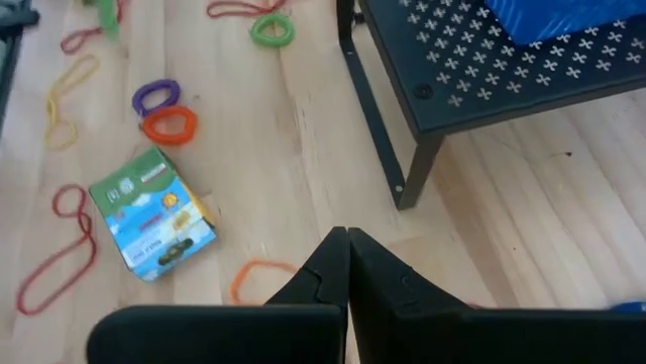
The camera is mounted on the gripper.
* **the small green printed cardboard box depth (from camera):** 0.280 metres
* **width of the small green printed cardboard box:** 0.074 metres
